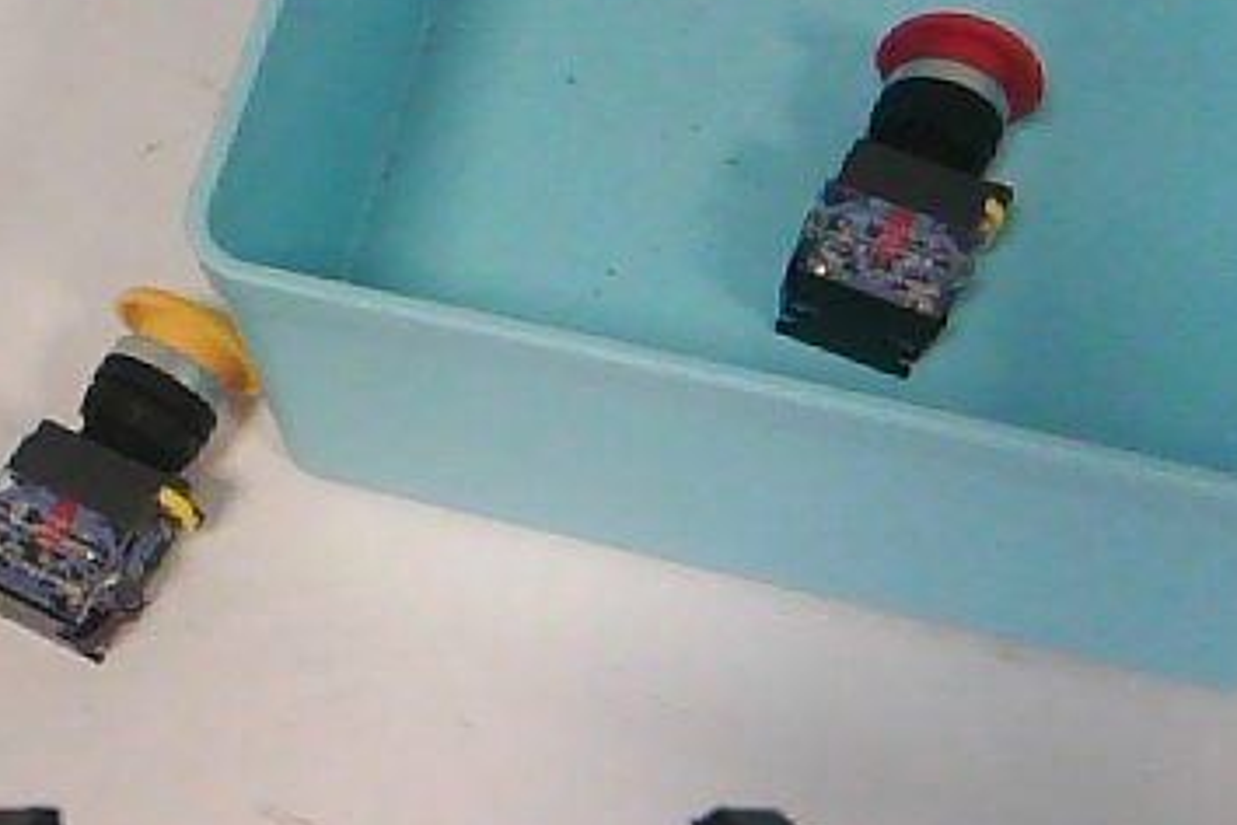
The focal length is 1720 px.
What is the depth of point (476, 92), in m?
0.440
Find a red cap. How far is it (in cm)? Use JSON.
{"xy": [966, 36], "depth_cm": 40.2}
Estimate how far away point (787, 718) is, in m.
0.379
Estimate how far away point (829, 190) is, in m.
0.391
